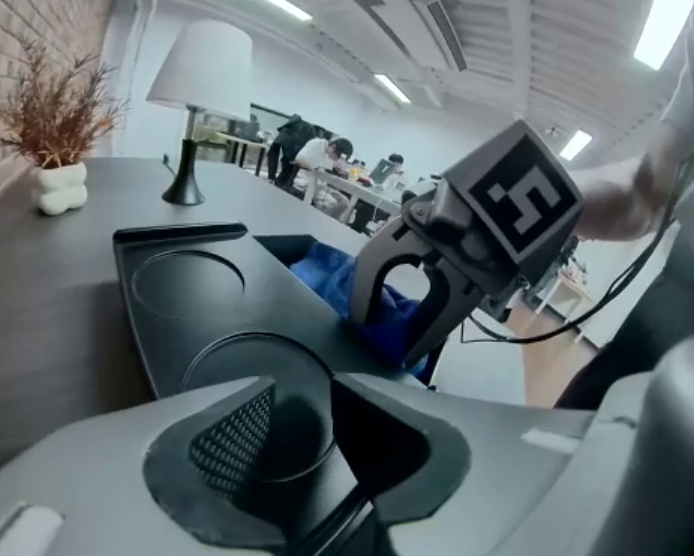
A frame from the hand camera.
<question>I'm wondering how far pixel [339, 93] is from pixel [146, 249]. [millimeters]</question>
<answer>Estimated: 5078 millimeters.</answer>
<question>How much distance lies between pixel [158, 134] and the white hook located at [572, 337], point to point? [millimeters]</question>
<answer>There isn't a white hook in this view.</answer>
